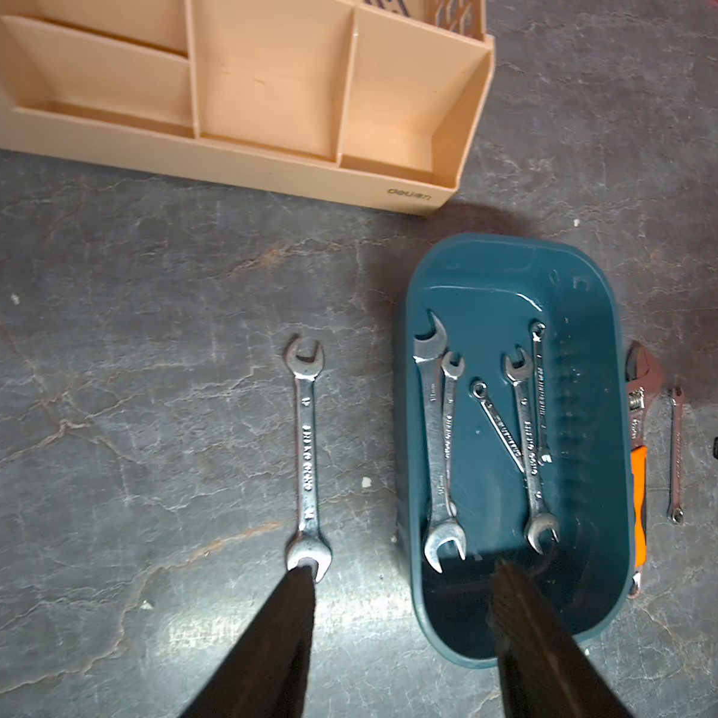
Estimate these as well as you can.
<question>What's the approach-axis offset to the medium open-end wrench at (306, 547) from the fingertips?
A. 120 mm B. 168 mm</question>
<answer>A. 120 mm</answer>
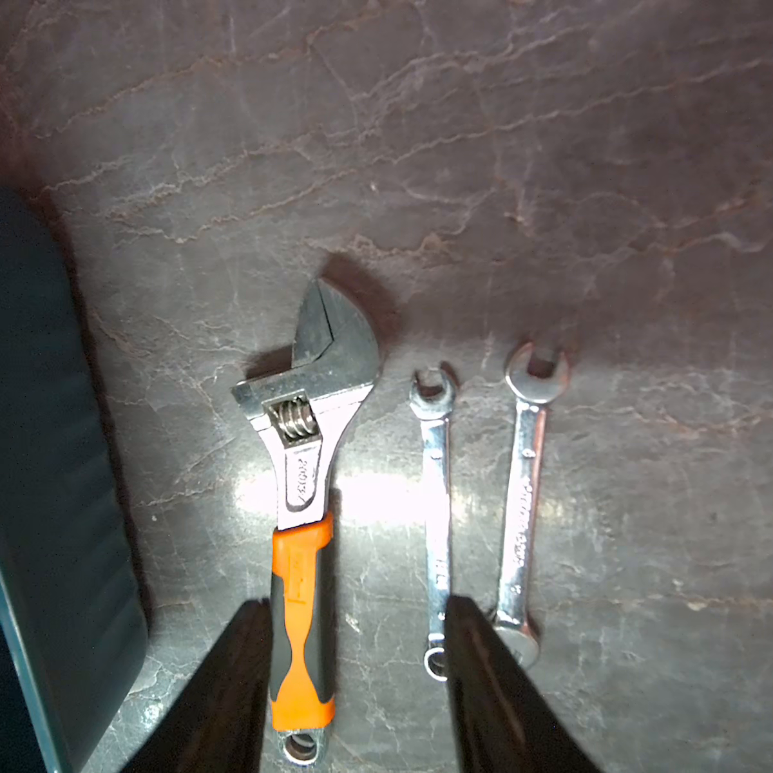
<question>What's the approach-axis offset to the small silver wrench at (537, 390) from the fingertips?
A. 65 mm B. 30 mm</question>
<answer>A. 65 mm</answer>
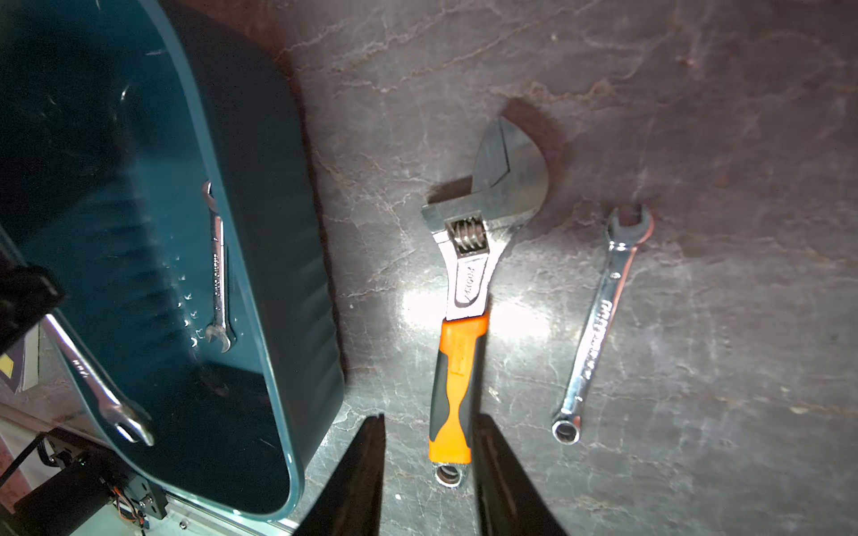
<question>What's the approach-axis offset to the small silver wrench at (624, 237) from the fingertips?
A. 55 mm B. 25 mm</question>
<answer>A. 55 mm</answer>
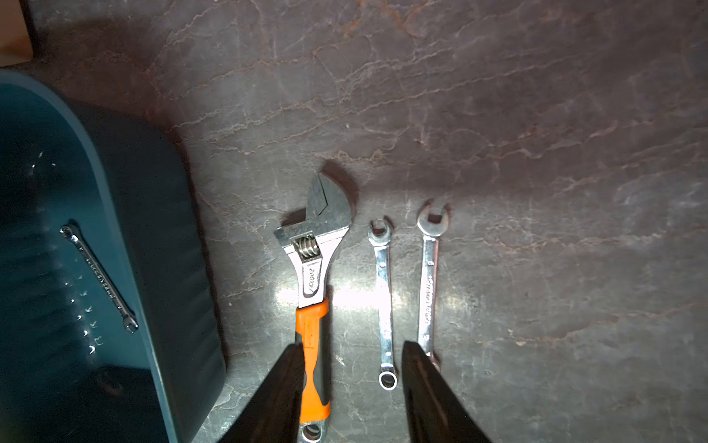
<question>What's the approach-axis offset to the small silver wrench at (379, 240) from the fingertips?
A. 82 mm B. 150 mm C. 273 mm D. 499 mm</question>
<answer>A. 82 mm</answer>
